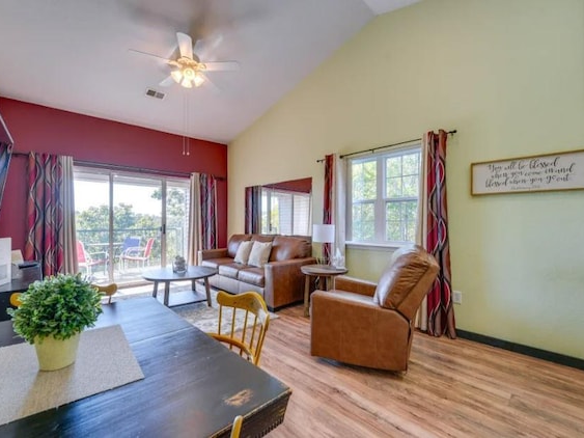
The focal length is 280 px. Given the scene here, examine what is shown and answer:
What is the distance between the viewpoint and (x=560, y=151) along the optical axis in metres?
2.39

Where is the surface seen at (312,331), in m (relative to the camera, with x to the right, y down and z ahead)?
(0.17, 0.95, 2.33)

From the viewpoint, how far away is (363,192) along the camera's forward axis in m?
3.71

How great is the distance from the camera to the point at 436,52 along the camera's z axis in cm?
300

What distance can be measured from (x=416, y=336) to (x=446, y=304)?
44cm

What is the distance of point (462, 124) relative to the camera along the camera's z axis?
2854 mm

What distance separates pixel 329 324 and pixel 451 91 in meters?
2.62

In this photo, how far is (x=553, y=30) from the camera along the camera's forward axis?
2.41m

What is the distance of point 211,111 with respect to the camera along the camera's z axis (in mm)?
4555

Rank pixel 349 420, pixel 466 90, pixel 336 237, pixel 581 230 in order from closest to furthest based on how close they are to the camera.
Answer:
1. pixel 349 420
2. pixel 581 230
3. pixel 466 90
4. pixel 336 237

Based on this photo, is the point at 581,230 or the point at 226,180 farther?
the point at 226,180

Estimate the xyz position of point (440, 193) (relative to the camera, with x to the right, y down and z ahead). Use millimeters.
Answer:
(1492, -257, 2873)

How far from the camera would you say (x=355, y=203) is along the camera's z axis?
3.78 m

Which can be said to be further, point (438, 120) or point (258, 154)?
point (258, 154)

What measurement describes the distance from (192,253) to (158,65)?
315 centimetres

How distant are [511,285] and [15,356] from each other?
3417mm

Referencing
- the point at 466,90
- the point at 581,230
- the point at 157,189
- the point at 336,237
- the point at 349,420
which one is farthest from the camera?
the point at 157,189

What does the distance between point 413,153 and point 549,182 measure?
1211 millimetres

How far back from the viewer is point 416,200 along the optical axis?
3.25 m

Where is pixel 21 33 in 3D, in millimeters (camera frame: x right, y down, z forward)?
(-2828, -1932, 2728)

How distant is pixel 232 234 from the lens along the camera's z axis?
18.6ft

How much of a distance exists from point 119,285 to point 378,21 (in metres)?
5.42

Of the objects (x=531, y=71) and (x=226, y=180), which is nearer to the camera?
(x=531, y=71)
